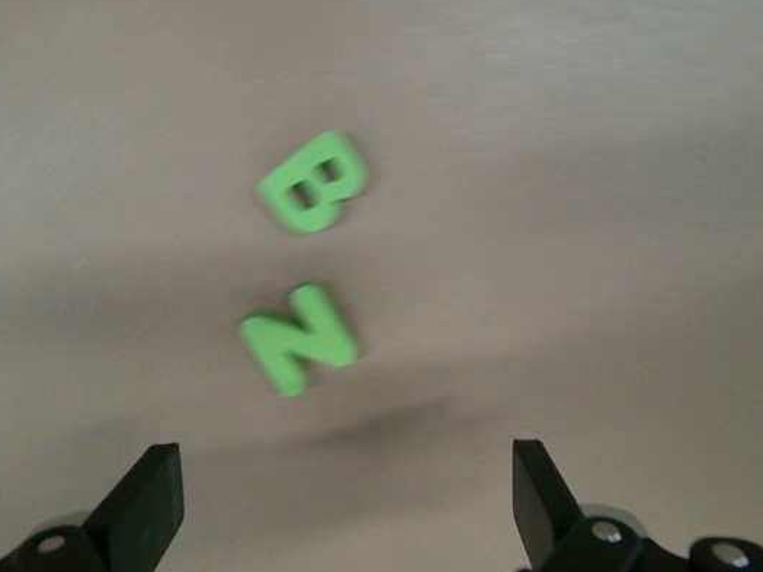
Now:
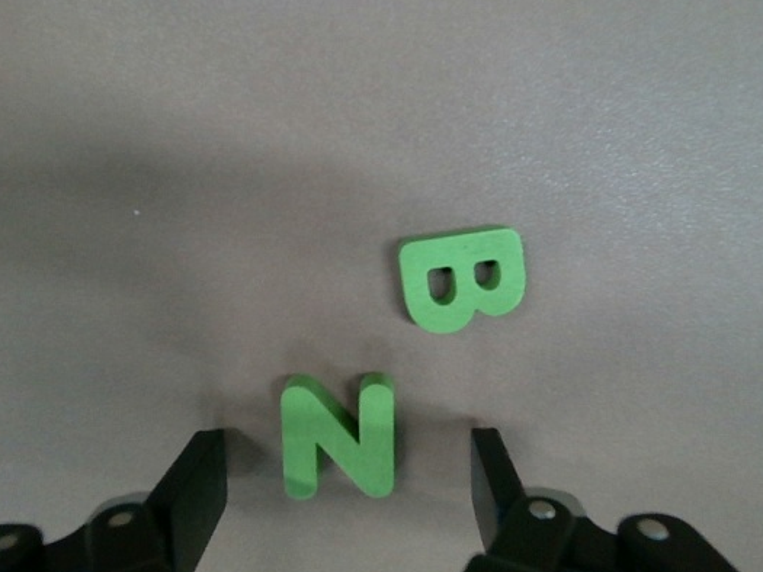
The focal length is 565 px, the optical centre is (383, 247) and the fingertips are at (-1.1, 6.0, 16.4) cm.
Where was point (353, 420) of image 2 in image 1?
[302, 320]
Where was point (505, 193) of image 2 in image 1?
[315, 109]
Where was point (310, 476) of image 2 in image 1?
[293, 374]
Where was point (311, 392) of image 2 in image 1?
[262, 319]
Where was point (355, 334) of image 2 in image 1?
[269, 264]
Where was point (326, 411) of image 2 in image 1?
[279, 326]
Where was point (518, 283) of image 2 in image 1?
[358, 163]
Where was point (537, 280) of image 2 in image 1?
[374, 156]
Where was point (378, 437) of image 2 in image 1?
[326, 322]
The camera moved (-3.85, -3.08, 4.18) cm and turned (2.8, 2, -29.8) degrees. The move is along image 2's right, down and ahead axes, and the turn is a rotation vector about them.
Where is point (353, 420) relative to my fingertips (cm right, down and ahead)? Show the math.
Same point in image 1: (302, 320)
Lens distortion: small
Corrected for the turn = (302, 320) rotated by (-2.8, -2, 29.8) degrees = (249, 292)
Disparity in y = 292 - 420 = -128 px
Pixels from centre = 292 - 247 = 45 px
Depth = (focal length × move down - pixels from centre × move ahead) / disparity = (565 × (-3.08) - 45 × 4.18) / (-128) = (-1740.2 - 188.1) / (-128) = -1928.3 / (-128) = 15.1 cm
Right of the camera = (x - centre x) × depth / focal length = (353 - 383) × 15.1 / 565 = -0.8 cm
Down from the camera = (y - centre y) × depth / focal length = (420 - 247) × 15.1 / 565 = 4.6 cm
From the fingertips = (right, down, depth) - fingertips = (-0.8, 4.6, 15.1) - (-1.1, 6.0, 16.4) = (0.3, -1.4, -1.3) cm
Between the fingers? maybe
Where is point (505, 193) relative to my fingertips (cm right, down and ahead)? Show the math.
Same point in image 1: (315, 109)
Lens distortion: small
Corrected for the turn = (315, 109) rotated by (-2.8, -2, 29.8) degrees = (367, 116)
Disparity in x = 367 - 505 = -138 px
Pixels from centre = 367 - 383 = -16 px
Depth = (focal length × move right - pixels from centre × move ahead) / disparity = (565 × (-3.85) - (-16) × 4.18) / (-138) = (-2175.25 - (-66.88)) / (-138) = -2108.37 / (-138) = 15.3 cm
Right of the camera = (x - centre x) × depth / focal length = (505 - 383) × 15.3 / 565 = 3.3 cm
Down from the camera = (y - centre y) × depth / focal length = (193 - 247) × 15.3 / 565 = -1.5 cm
From the fingertips = (right, down, depth) - fingertips = (3.3, -1.5, 15.3) - (-1.1, 6.0, 16.4) = (4.4, -7.5, -1.1) cm
Between the fingers? no
